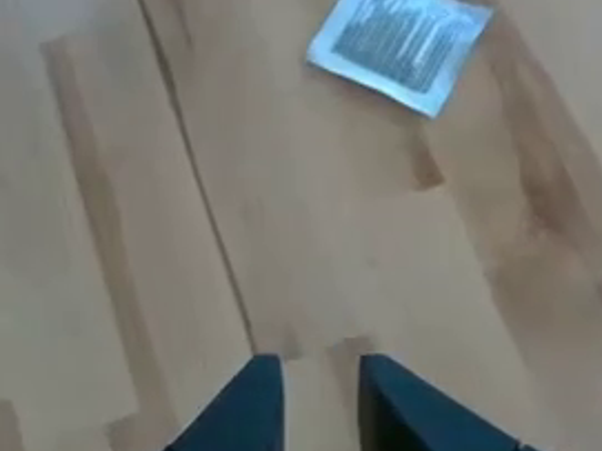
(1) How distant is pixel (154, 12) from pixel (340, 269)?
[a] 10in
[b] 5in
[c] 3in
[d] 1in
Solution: b
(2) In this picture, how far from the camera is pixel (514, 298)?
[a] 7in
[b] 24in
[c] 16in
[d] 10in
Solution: d
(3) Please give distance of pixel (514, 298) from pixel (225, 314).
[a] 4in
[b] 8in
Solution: a
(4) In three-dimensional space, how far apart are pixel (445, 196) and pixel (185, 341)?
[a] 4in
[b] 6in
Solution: a
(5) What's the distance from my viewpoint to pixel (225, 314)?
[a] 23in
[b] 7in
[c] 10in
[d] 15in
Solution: c
